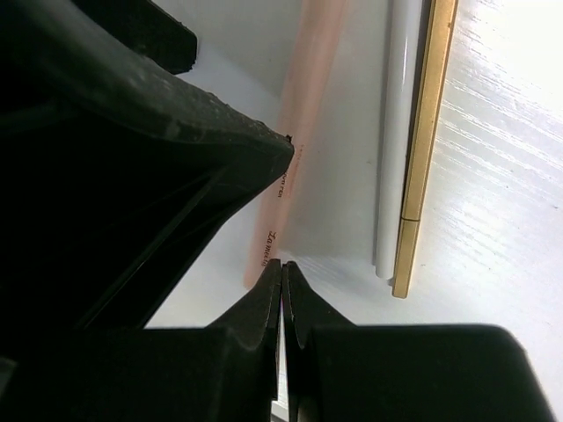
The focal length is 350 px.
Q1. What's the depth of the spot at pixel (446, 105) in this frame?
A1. Looks like 10.5 cm.

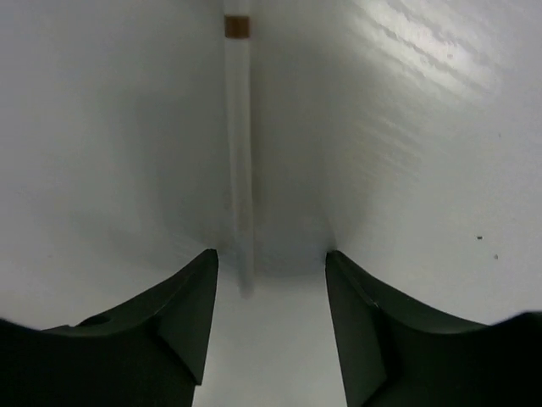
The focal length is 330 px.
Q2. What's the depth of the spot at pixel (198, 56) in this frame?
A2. Looks like 10.5 cm.

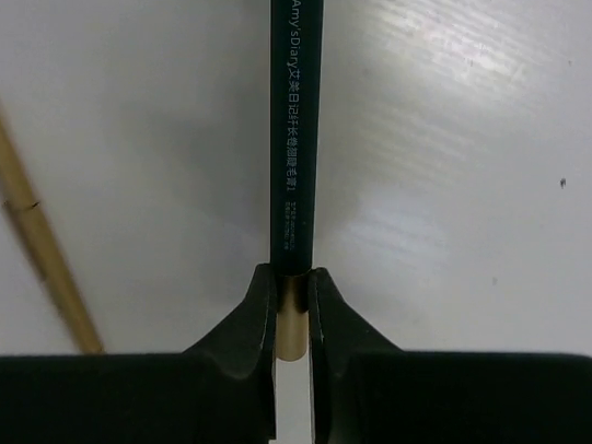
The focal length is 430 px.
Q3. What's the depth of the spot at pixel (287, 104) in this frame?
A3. Looks like 11.0 cm.

